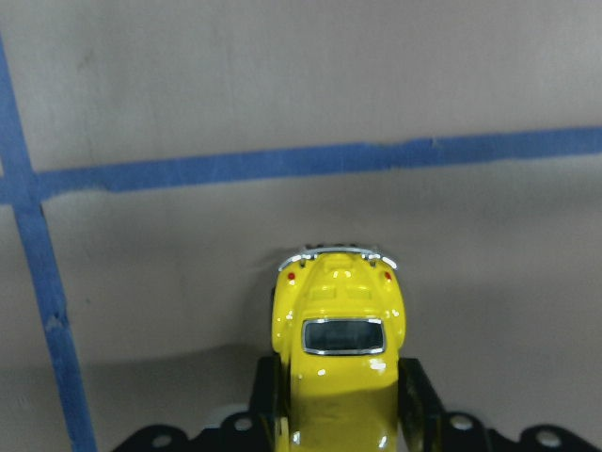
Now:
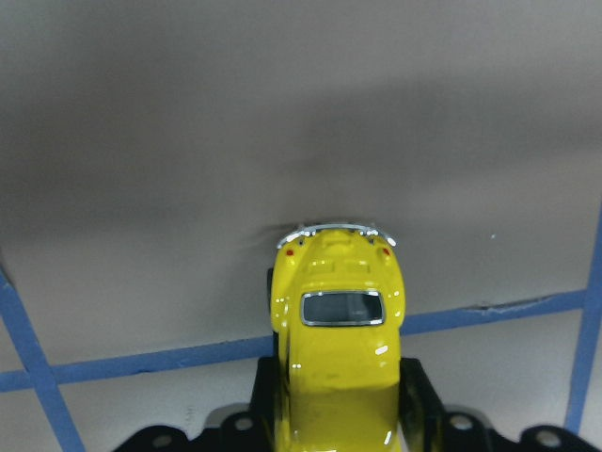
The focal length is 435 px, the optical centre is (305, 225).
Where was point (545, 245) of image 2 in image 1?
out of view
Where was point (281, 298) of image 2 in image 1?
moved
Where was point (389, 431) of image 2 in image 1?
moved
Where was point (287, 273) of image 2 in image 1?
moved
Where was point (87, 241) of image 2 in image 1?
out of view
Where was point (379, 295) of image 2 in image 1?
moved
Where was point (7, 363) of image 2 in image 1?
out of view
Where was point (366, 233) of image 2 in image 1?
moved
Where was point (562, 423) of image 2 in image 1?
out of view
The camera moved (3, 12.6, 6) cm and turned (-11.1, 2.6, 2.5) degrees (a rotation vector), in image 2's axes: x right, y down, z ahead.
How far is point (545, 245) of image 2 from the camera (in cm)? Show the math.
Match in image 1: out of view, so can't triangulate
Estimated depth ≈ 18.2 cm
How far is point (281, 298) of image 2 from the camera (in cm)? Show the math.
Match in image 1: it moved, so can't triangulate
Estimated depth ≈ 14.6 cm
